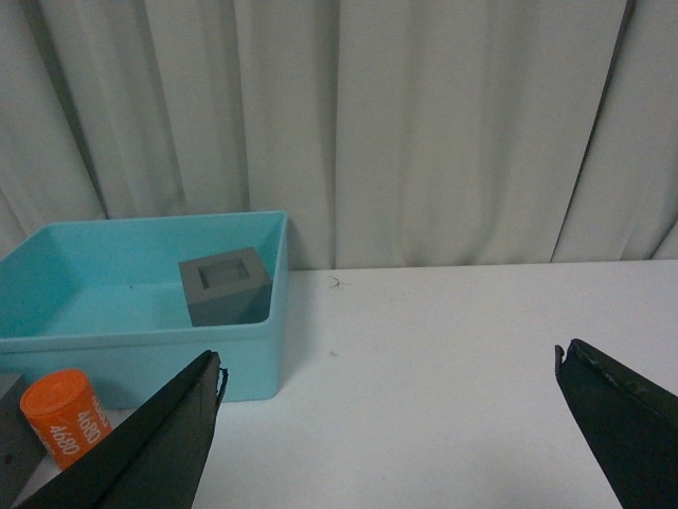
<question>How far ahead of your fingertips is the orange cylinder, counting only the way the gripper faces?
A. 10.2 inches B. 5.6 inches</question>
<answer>B</answer>
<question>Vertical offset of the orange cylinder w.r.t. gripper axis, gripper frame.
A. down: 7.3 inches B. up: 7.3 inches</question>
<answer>A</answer>
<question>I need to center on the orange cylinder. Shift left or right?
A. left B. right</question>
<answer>A</answer>
